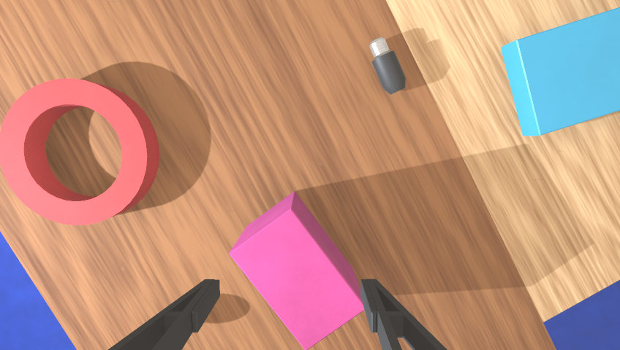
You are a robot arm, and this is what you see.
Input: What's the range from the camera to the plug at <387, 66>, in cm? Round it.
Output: 28 cm
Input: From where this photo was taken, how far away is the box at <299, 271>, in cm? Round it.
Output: 24 cm
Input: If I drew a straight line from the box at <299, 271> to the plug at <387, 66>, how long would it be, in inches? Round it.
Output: 7 in
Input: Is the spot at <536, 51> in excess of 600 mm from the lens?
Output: No
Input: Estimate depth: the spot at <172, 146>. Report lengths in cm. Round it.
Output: 31 cm
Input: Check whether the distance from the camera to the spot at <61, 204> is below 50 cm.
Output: Yes
